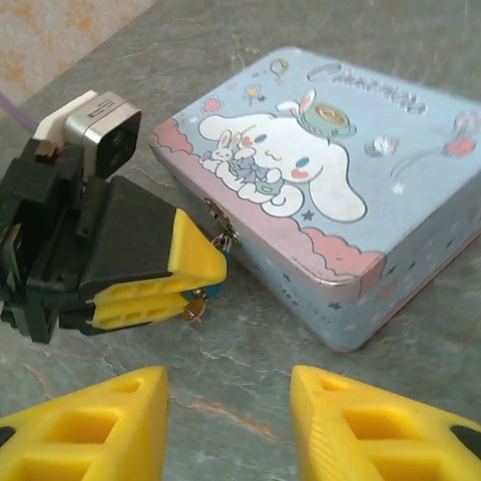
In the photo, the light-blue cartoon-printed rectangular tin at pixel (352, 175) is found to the right of the gripper.
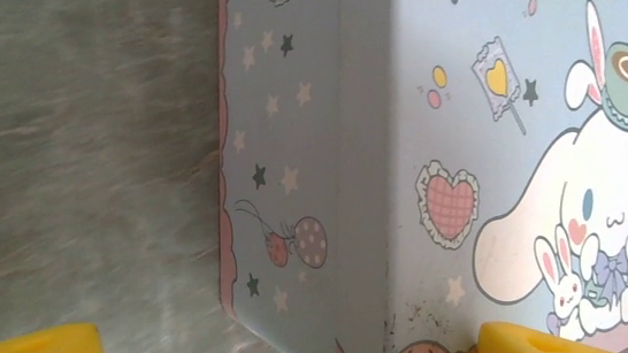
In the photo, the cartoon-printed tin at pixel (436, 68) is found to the right of the gripper.
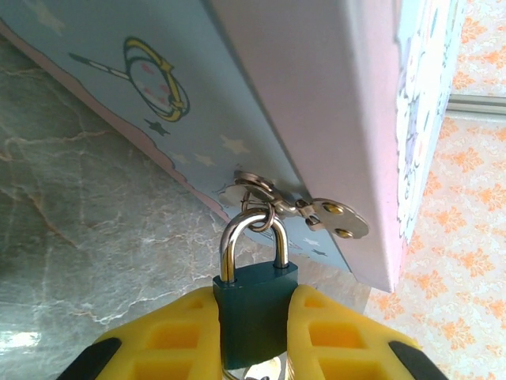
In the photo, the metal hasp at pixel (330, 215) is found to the right of the gripper.
